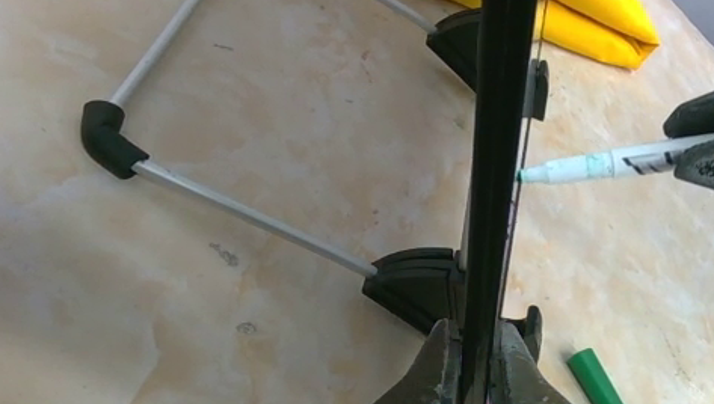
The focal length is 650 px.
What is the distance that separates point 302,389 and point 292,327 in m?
0.020

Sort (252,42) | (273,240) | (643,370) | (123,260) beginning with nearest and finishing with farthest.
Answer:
(123,260), (273,240), (252,42), (643,370)

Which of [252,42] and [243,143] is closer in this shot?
[243,143]

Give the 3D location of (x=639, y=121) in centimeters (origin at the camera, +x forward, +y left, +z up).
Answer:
(45.7, -20.6, 6.0)

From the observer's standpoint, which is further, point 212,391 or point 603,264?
point 603,264

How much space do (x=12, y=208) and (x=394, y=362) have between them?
0.122 m

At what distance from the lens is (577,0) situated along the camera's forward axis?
1.389 feet

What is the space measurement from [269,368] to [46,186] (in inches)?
3.15

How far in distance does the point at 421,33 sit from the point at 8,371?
25.1cm

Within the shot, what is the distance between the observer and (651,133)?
456 mm

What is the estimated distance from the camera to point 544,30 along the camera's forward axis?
1.386 feet

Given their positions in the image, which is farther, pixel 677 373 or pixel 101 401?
pixel 677 373

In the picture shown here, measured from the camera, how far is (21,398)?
166mm

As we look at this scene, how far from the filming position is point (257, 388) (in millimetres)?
196

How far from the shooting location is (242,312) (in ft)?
0.681

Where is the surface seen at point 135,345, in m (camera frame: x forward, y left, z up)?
(0.186, 0.059, -0.039)

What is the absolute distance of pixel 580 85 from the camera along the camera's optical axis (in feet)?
1.412

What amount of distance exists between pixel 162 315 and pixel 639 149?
149mm

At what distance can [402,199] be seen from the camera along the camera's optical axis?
0.273 m

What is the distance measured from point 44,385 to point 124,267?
0.039 m

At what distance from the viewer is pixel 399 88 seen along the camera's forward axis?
0.314 meters

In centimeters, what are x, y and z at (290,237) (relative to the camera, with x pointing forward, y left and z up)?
(23.1, 2.2, -1.2)

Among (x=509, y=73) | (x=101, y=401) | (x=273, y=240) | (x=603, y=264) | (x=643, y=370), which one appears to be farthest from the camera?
(x=603, y=264)
